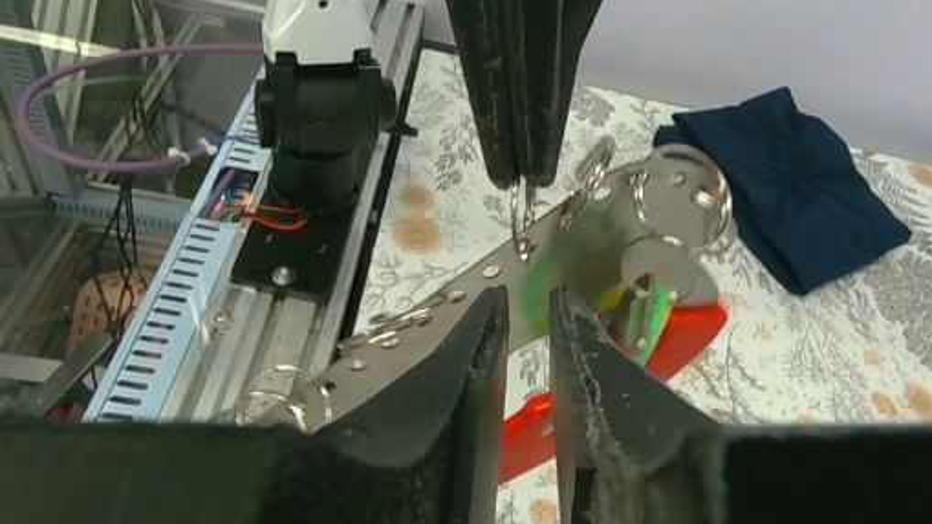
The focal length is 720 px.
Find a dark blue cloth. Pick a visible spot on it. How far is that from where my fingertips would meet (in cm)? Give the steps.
Where the fingertips would meet: pixel (530, 301), depth ≈ 14.9 cm
Dark blue cloth: pixel (810, 217), depth ≈ 65.8 cm
Ahead = object depth - fingertip depth = 65.8 - 14.9 = 50.9 cm
Right of the fingertips ≈ 25.5 cm
Down from the fingertips ≈ -1.3 cm
Distance = sqrt(ahead^2 + right^2 + down^2) = sqrt(50.9^2 + 25.5^2 + (-1.3)^2) = 56.9 cm
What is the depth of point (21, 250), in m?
0.48
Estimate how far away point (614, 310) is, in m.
0.16
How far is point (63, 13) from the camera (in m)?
0.65
